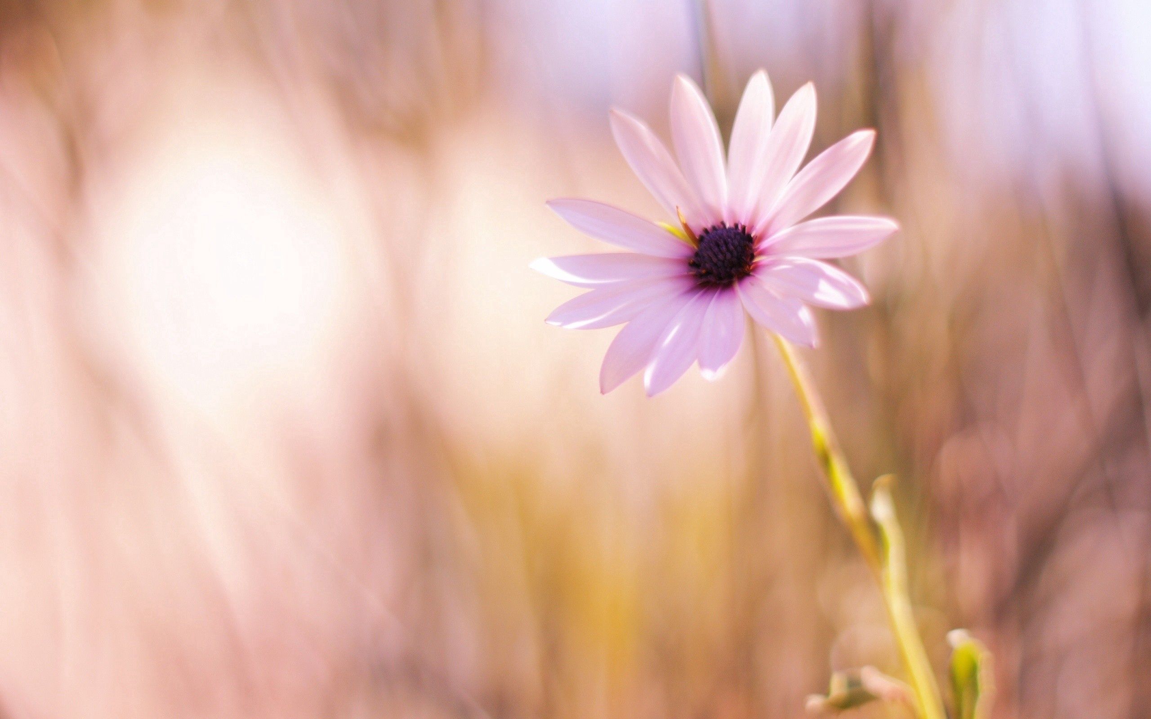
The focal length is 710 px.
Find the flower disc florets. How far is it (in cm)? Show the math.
Location: (723, 255)
Edges: (697, 278), (749, 233)
Apparent size = sqrt((749 - 697)**2 + (278 - 233)**2) = 69 px
Physical size ~ 1.2 cm
Distance from the camera = focal length * physical size / apparent size = 710 * 1.2 / 69 = 12.3 cm
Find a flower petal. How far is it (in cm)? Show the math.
Location: (748, 147)
Edges: (737, 222), (761, 70)
Apparent size = sqrt((761 - 737)**2 + (222 - 70)**2) = 154 px
Physical size ~ 2.3 cm
Distance from the camera = focal length * physical size / apparent size = 710 * 2.3 / 154 = 10.6 cm
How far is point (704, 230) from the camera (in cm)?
12.1
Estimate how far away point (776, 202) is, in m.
0.110
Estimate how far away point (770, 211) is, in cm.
11.1
